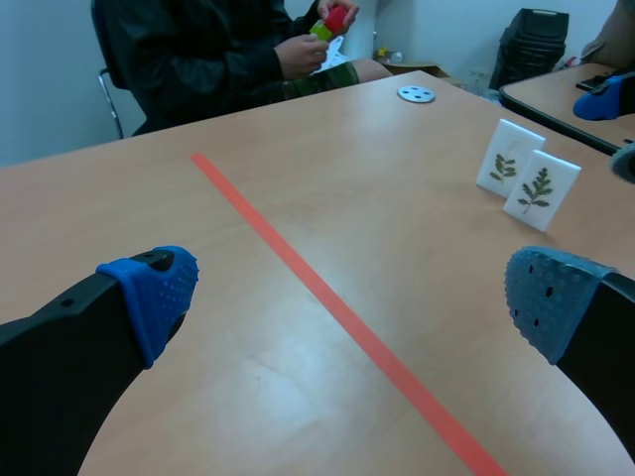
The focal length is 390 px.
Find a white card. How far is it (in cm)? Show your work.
Position in the image: (512, 144)
Edge pixels: (494, 191), (523, 128)
Apparent size = √((523 − 494)² + (191 − 128)²) = 69 px
Actual size ≈ 8.9 cm
Depth = focal length × actual size / apparent size = 390 × 8.9 / 69 = 50.3 cm
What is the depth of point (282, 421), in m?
0.293
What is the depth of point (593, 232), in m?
0.485
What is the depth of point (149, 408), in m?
0.292
